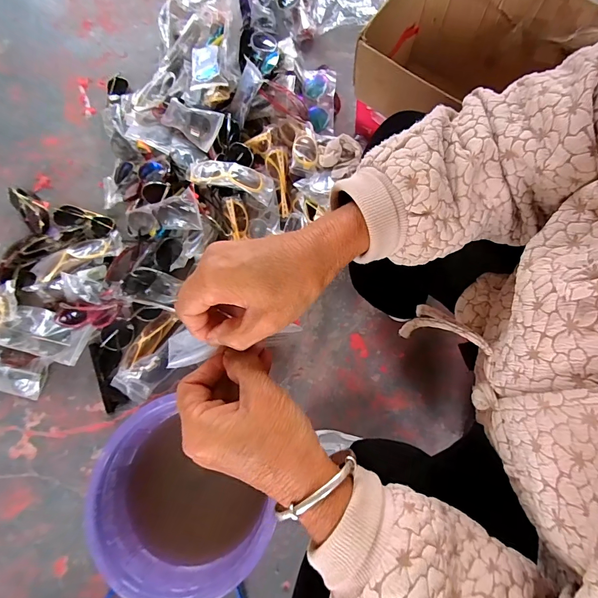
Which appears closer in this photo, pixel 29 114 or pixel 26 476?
pixel 26 476

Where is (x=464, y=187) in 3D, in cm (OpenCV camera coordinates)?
(12.0, -8.1, 23.6)

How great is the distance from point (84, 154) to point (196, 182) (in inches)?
13.53

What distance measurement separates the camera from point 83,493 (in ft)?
2.44

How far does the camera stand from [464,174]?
0.767 feet

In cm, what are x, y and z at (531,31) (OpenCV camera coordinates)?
(46.6, -53.5, 60.8)

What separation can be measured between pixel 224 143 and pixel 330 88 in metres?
0.28

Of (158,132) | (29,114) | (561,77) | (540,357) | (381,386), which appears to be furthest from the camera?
(29,114)

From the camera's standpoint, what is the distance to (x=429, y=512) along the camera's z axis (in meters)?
0.23

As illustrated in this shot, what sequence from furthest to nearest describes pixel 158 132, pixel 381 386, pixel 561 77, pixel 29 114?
1. pixel 29 114
2. pixel 158 132
3. pixel 381 386
4. pixel 561 77

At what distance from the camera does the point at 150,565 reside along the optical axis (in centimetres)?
63.4

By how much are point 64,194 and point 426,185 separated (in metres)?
0.88

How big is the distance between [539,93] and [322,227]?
181mm

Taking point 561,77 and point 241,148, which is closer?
point 561,77

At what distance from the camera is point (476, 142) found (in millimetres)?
231

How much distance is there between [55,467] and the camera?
30.08 inches

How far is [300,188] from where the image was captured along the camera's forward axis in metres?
0.73

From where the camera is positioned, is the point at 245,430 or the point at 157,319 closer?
the point at 245,430

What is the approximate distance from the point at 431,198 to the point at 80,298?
0.76 m

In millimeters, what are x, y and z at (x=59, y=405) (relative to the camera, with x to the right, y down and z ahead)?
(-451, 195, 776)

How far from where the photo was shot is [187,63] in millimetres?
808

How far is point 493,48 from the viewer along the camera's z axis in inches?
27.02

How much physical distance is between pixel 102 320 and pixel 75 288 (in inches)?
3.23
